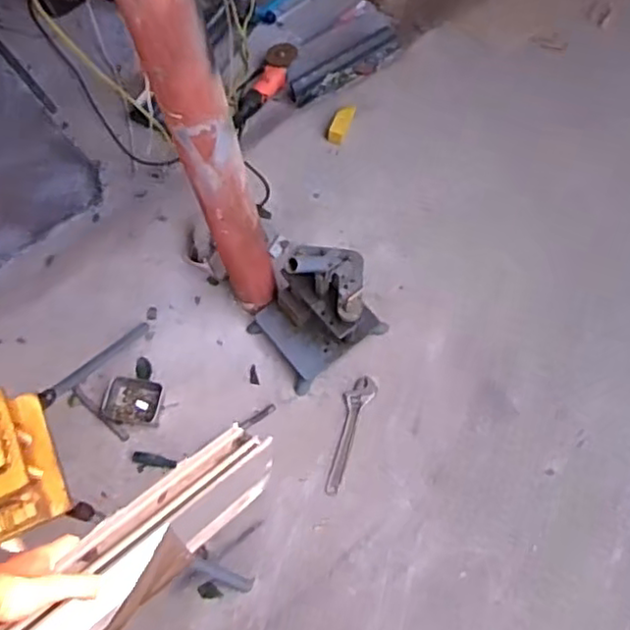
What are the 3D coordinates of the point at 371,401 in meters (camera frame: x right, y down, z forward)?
(0.142, 0.219, 1.699)

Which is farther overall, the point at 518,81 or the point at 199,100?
the point at 518,81

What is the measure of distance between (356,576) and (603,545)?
22.46 inches

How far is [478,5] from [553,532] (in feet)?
5.44

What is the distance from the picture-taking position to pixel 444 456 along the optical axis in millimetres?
1634

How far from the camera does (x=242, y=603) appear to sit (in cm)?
155.7

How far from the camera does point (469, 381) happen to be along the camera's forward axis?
1.70 meters

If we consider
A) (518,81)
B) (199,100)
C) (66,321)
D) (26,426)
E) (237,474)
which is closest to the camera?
(237,474)

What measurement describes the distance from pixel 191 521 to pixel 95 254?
4.260 ft

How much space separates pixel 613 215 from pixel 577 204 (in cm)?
10.6

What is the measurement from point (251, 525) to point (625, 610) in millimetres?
854

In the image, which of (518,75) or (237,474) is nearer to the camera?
(237,474)

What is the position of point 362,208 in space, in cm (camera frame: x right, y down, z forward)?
(13.8, -31.0, 195.8)

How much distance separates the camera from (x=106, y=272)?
6.288 ft

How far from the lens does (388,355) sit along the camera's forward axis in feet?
5.69

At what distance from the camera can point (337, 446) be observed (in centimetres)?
166.3

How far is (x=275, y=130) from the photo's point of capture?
2.09 metres

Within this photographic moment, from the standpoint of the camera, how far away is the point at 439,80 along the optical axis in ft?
6.82

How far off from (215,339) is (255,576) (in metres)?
0.60

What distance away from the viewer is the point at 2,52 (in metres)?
2.52

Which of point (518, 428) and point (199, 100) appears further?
point (518, 428)

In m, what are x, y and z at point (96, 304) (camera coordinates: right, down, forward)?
(-0.605, -0.029, 1.867)

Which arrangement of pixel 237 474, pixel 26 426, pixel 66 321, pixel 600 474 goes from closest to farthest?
1. pixel 237 474
2. pixel 26 426
3. pixel 600 474
4. pixel 66 321
